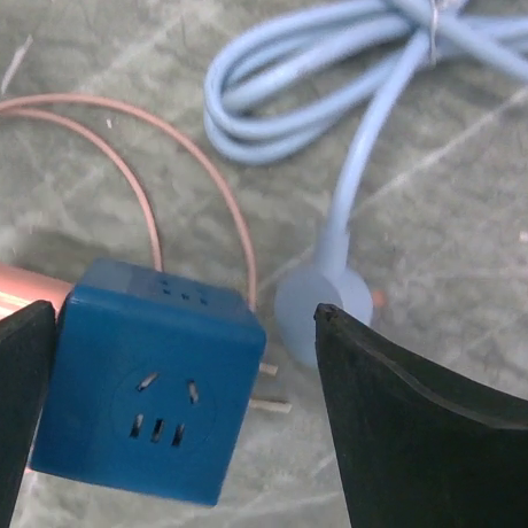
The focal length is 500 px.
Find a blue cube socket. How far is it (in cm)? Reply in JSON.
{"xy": [162, 333], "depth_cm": 13.9}
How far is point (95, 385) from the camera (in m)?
0.141
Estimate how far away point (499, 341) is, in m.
0.206
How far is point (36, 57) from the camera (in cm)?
19.4
